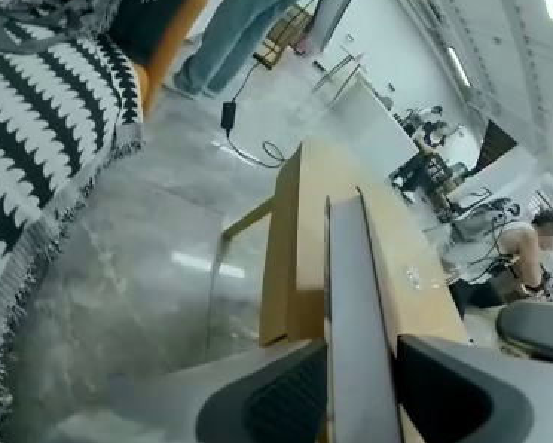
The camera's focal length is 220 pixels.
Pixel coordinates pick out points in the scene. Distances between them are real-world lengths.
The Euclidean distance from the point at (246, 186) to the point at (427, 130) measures 292.5 cm.
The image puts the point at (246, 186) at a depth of 92.9 cm.
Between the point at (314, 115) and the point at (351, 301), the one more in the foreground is the point at (351, 301).
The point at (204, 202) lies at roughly 76.4 cm from the camera.
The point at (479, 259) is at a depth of 86.8 cm.
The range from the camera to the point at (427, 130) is 252.0 cm.
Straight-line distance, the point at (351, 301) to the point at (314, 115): 228.1 cm.
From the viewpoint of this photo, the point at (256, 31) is 87.6 cm away.
